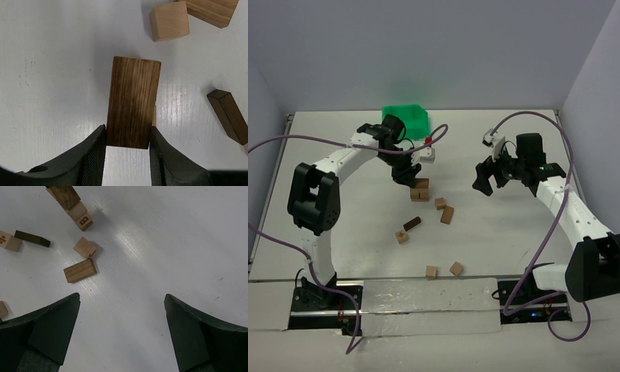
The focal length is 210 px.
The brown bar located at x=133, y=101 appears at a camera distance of 13 cm.
